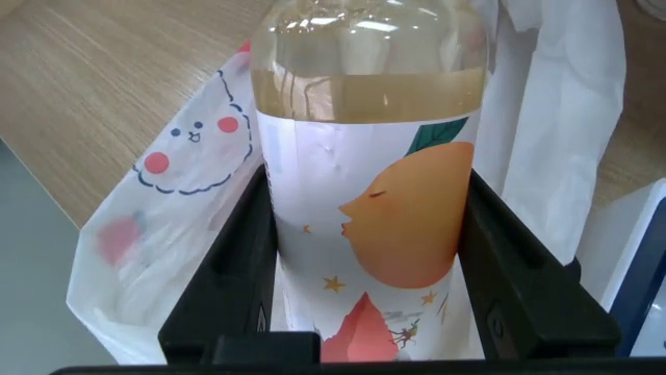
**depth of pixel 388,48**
Pixel 388,48 sits about 72 mm away.

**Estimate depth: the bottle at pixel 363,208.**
The camera is 83 mm from the bottle at pixel 363,208.

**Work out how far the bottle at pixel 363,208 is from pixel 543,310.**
Around 43 mm.

